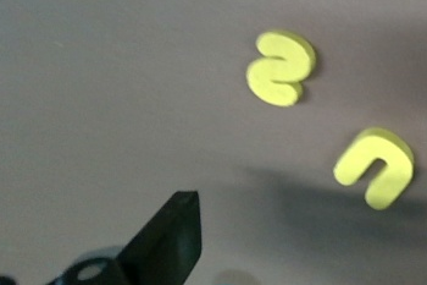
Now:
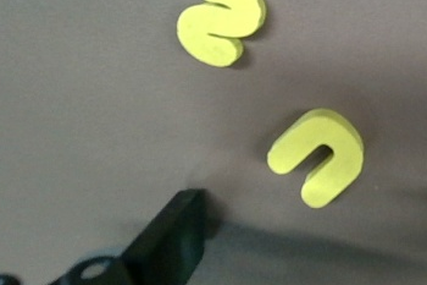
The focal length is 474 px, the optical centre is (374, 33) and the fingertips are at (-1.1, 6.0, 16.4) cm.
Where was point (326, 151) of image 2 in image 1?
[381, 163]
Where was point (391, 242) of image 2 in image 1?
out of view
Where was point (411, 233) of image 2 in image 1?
out of view
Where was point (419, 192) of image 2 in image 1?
out of view
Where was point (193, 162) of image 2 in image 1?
[274, 179]
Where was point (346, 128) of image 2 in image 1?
[394, 143]
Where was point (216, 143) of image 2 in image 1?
[291, 164]
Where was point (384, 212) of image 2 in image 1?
out of view
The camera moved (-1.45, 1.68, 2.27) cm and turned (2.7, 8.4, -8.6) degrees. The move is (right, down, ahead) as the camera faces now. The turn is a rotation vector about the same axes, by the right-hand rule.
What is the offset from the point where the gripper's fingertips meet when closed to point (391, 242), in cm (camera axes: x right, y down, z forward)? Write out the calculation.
In image 1: out of view, so can't triangulate
Depth by eye ~ 15.0 cm
Right of the camera = (x - centre x) * depth / focal length = (391 - 374) * 15.0 / 474 = 0.5 cm
Down from the camera = (y - centre y) * depth / focal length = (242 - 33) * 15.0 / 474 = 6.6 cm
From the fingertips = (right, down, depth) - fingertips = (0.5, 6.6, 15.0) - (-1.1, 6.0, 16.4) = (1.6, 0.6, -1.4) cm
Would closing now pinch that exact spot? yes
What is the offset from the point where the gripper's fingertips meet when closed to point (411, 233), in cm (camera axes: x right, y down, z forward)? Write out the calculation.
In image 1: out of view, so can't triangulate
Depth by eye ~ 14.9 cm
Right of the camera = (x - centre x) * depth / focal length = (411 - 374) * 14.9 / 474 = 1.2 cm
Down from the camera = (y - centre y) * depth / focal length = (233 - 33) * 14.9 / 474 = 6.3 cm
From the fingertips = (right, down, depth) - fingertips = (1.2, 6.3, 14.9) - (-1.1, 6.0, 16.4) = (2.3, 0.3, -1.5) cm
Would closing now pinch that exact spot? maybe
